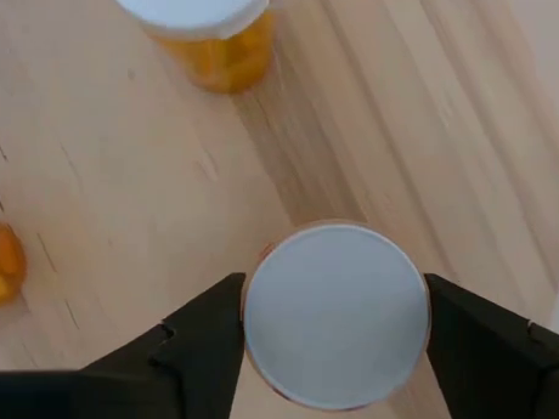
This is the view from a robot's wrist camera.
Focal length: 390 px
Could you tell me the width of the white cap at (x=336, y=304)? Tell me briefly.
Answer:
The white cap at (x=336, y=304): about 4.4 centimetres.
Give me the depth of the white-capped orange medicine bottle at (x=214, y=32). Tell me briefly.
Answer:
9.5 centimetres or so.
